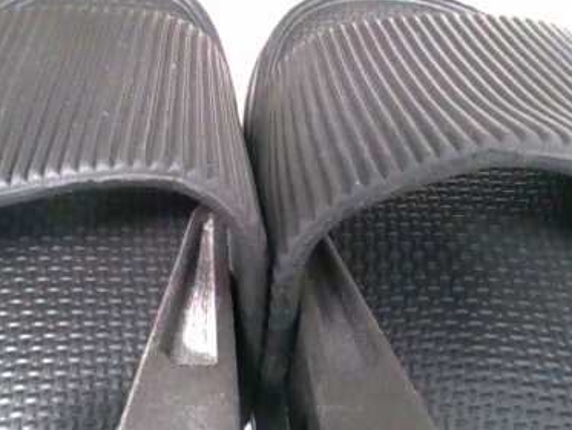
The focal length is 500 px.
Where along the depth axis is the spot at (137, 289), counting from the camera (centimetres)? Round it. 11
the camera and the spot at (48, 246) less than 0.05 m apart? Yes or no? No.
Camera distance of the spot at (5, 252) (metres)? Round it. 0.11
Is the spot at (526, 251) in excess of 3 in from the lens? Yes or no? Yes.
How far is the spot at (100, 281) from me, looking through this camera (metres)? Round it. 0.12
